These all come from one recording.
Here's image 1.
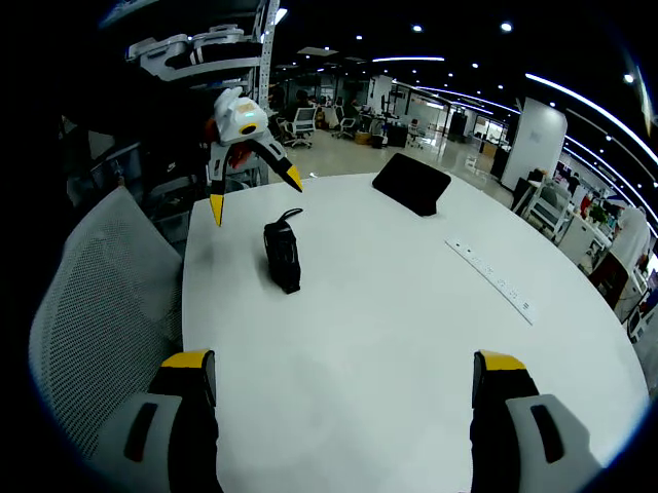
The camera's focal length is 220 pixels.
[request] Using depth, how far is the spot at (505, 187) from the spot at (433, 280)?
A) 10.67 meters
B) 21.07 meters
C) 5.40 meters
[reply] C) 5.40 meters
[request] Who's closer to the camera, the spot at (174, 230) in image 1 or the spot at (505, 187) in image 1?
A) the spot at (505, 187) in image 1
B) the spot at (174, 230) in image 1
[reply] B) the spot at (174, 230) in image 1
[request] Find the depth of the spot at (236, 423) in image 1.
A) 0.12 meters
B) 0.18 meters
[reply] B) 0.18 meters
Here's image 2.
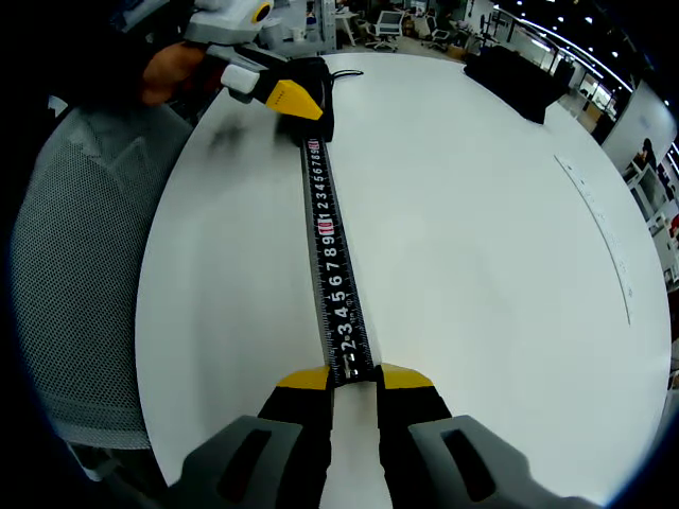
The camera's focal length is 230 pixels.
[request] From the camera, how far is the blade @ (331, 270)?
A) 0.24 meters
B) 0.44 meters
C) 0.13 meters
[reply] C) 0.13 meters
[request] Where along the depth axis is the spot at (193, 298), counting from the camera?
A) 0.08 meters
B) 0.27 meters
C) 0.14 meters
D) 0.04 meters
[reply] C) 0.14 meters
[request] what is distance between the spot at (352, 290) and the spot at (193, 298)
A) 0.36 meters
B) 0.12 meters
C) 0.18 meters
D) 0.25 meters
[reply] B) 0.12 meters
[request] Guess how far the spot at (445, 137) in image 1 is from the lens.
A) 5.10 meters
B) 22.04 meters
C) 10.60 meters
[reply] A) 5.10 meters
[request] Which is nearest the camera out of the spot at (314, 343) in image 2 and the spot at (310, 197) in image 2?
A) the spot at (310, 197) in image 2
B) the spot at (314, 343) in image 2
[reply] B) the spot at (314, 343) in image 2
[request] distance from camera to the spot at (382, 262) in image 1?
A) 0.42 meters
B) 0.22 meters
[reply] A) 0.42 meters
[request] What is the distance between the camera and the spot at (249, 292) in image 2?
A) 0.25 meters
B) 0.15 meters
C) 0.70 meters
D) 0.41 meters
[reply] B) 0.15 meters
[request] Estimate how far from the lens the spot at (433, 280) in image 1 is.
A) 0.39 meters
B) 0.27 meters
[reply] A) 0.39 meters
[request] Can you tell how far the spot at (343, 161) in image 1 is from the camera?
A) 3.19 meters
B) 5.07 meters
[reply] A) 3.19 meters
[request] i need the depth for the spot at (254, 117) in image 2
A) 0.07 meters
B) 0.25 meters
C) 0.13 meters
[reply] B) 0.25 meters
